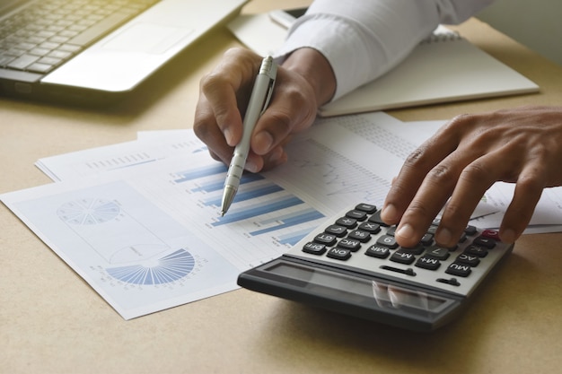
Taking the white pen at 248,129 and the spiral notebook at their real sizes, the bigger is the spiral notebook.
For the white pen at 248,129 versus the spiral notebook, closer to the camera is the white pen.
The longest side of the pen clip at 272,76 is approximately 47 millimeters.
